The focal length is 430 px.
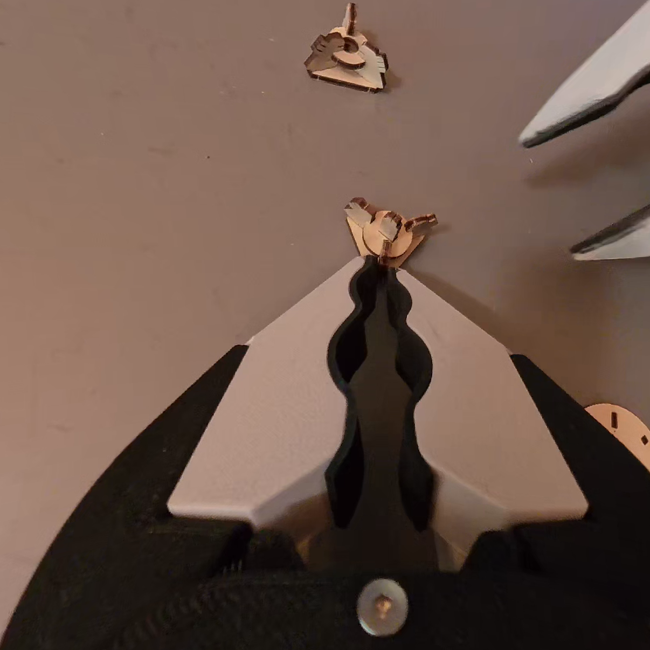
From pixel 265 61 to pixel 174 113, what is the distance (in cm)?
4.2

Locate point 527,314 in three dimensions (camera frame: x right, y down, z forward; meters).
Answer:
(0.084, -0.004, 0.165)

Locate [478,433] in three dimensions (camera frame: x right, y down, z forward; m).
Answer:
(0.028, 0.019, 0.074)

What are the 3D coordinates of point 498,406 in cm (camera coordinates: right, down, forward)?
(3.3, 1.5, 7.8)

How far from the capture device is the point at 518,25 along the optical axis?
20.3 cm

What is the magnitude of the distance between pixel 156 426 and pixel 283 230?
0.09 meters

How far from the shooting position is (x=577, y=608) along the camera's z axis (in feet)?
0.15

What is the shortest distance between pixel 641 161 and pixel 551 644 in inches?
9.39

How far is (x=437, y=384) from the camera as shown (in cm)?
8.5

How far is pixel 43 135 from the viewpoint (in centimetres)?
14.8

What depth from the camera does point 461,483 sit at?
66mm

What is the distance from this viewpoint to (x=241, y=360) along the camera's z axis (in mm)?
97

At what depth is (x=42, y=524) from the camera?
0.12 meters

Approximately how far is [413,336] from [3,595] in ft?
0.38

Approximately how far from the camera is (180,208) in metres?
0.15

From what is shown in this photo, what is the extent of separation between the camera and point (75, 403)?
0.13 m
